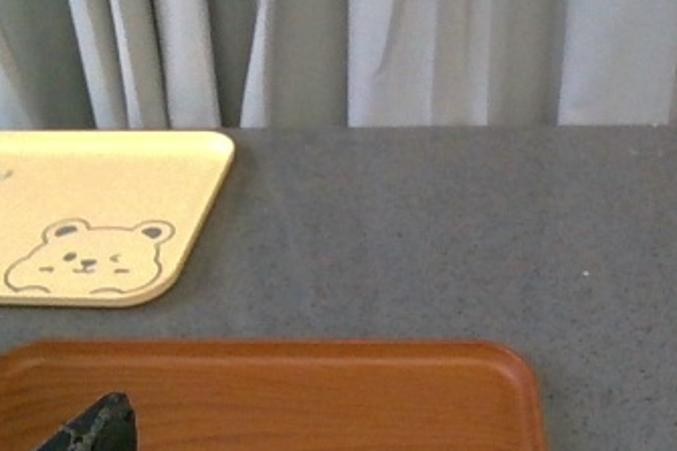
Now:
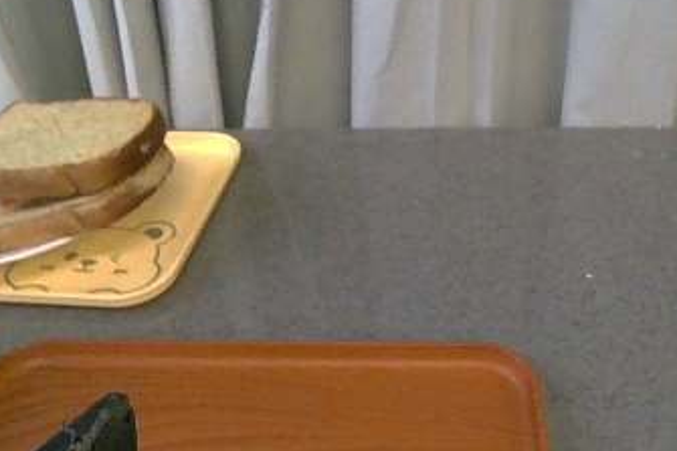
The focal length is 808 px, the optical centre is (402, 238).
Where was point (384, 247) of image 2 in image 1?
[382, 246]
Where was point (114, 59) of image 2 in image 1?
[110, 59]
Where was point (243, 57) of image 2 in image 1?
[240, 56]
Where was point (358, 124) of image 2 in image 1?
[355, 123]
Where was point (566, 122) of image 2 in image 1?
[563, 120]
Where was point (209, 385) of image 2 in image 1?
[206, 384]
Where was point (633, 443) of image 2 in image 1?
[630, 440]
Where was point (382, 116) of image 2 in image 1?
[379, 114]
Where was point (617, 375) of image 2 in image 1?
[614, 372]
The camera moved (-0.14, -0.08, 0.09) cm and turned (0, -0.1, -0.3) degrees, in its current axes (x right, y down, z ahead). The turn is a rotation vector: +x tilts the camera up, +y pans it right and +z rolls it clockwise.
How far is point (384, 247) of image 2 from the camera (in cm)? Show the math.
Same point in image 1: (382, 246)
Lens distortion: small
Without the rotation = (382, 246) rotated by (0, 0.1, 0.3) degrees = (383, 246)
Shift in x = 383 - 384 = -1 px, too small to triangulate
Depth ≈ 55.5 cm
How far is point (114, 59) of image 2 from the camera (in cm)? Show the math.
Same point in image 1: (110, 59)
Lens distortion: small
Without the rotation = (110, 59) rotated by (0, 0.1, 0.3) degrees = (113, 58)
Shift in x = 113 - 114 = -1 px, too small to triangulate
Depth ≈ 67.7 cm
